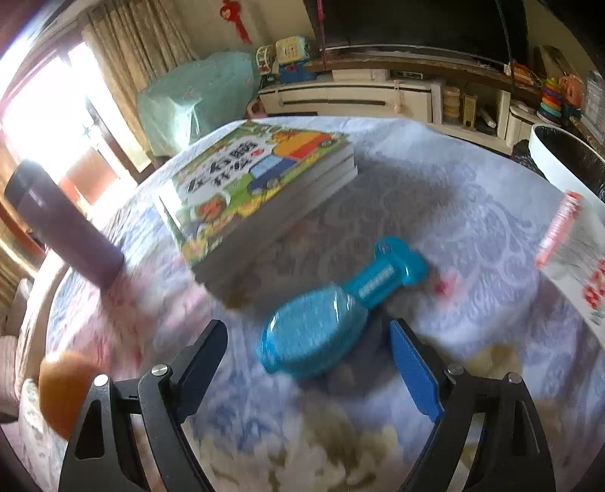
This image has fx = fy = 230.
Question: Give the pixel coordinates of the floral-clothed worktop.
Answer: (x=435, y=212)

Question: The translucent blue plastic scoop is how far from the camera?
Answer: 84 millimeters.

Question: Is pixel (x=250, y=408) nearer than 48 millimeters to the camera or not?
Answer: No.

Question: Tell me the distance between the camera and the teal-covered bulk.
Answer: 1157 millimeters.

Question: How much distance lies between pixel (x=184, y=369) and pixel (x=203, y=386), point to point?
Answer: 14 millimeters.

